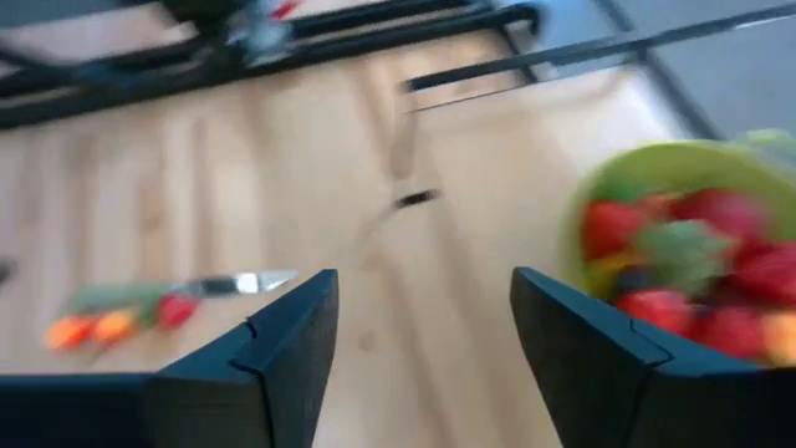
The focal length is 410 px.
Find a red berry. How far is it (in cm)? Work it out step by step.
Position in the image: (612, 219)
Opposite edges: (613, 203), (613, 254)
Apparent span = 254 − 203 = 51 px
Real span ≈ 2.8 cm
Depth = focal length × real span ÷ apparent span = 410 × 2.8 ÷ 51 = 22.5 cm
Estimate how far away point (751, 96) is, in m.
1.62
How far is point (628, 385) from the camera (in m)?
0.06
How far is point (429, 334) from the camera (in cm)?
39.0
